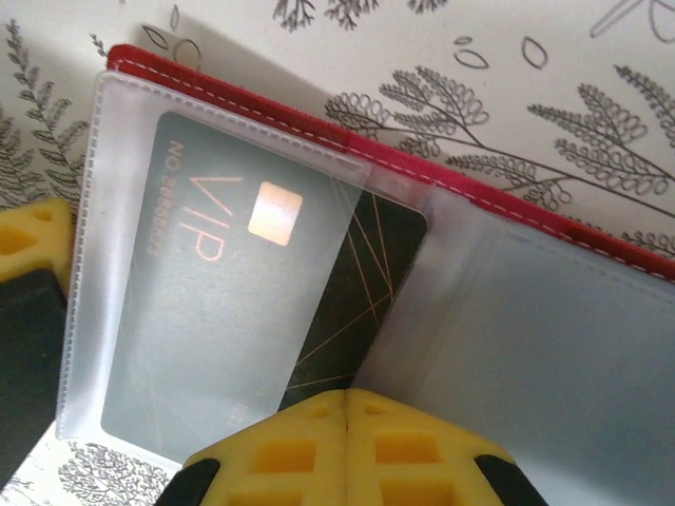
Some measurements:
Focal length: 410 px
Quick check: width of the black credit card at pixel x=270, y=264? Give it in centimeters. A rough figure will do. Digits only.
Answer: 5
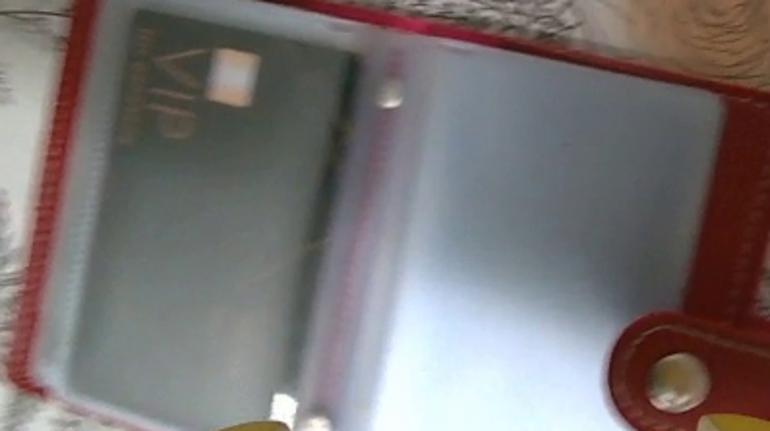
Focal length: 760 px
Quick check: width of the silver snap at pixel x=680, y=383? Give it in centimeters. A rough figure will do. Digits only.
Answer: 1
